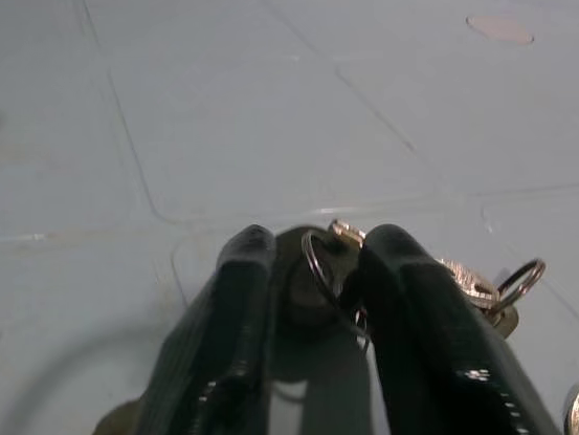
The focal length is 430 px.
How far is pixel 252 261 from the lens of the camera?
0.276 feet

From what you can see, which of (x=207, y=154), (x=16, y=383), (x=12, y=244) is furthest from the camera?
(x=207, y=154)

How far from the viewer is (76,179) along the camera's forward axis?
0.138m

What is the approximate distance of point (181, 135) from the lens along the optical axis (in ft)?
0.531

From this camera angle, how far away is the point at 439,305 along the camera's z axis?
0.067 m

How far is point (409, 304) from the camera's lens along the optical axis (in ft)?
0.231

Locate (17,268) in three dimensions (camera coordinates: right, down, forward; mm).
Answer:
(-72, 14, 112)

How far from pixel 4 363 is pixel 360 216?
0.343 ft

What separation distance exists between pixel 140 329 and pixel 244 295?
45 millimetres

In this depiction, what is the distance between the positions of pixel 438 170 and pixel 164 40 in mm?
148

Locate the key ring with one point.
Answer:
(324, 265)

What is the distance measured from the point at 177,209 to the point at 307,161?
53 millimetres

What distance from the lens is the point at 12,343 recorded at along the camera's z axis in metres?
0.097

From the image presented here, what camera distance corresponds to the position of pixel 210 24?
23.8 centimetres

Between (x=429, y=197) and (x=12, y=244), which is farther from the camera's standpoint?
(x=429, y=197)

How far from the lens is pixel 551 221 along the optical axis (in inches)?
6.19

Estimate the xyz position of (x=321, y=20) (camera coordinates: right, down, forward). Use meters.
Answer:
(0.020, -0.122, 0.266)

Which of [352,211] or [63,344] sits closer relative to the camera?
[63,344]
